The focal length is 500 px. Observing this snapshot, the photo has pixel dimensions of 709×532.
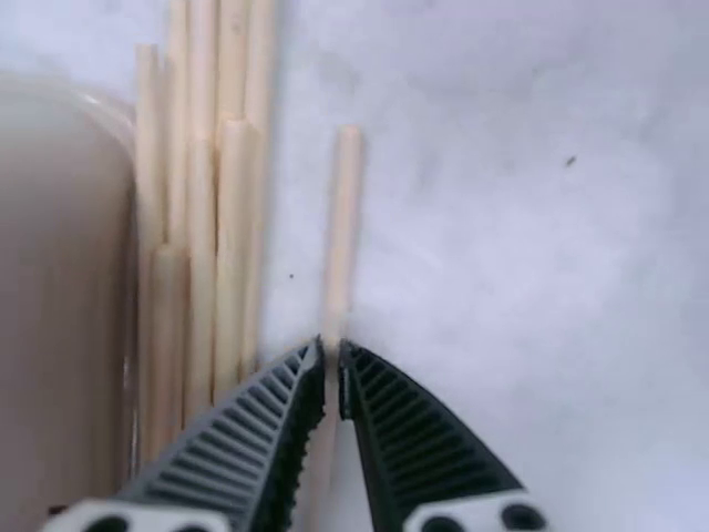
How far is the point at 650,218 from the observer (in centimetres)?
11.5

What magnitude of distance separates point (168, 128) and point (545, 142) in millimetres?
85

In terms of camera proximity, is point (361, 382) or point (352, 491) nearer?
point (361, 382)

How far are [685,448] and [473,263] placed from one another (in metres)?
0.079

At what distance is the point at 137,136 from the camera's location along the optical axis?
0.366 ft

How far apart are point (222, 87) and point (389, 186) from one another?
44mm

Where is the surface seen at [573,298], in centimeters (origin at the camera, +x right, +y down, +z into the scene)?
(5.4, 0.8, 12.3)

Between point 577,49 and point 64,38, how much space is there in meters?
0.111

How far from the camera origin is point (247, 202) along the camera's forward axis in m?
0.118

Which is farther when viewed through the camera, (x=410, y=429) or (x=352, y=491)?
(x=352, y=491)

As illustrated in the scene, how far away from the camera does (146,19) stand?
0.109 meters

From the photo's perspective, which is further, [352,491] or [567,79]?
[352,491]

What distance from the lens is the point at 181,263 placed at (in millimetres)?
119

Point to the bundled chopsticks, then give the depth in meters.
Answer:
(211,222), 0.119 meters

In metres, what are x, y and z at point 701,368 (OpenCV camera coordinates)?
(0.088, 0.026, 0.127)

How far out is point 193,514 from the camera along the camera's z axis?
0.074 metres

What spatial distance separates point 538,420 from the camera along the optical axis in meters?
0.135

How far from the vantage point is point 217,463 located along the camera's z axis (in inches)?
3.45
